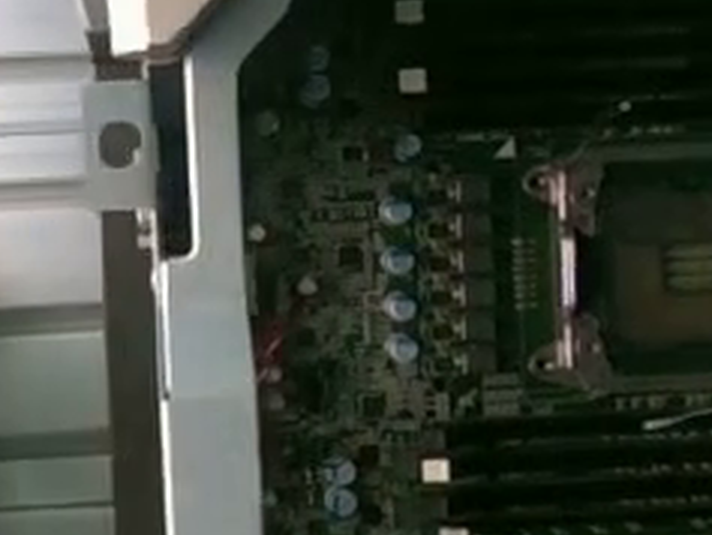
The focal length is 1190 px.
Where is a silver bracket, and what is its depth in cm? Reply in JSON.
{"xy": [121, 142], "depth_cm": 22.3}
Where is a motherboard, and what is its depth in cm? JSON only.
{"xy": [695, 323], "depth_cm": 36.1}
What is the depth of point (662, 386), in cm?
36.1
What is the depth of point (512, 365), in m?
0.36
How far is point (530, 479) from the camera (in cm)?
35.9
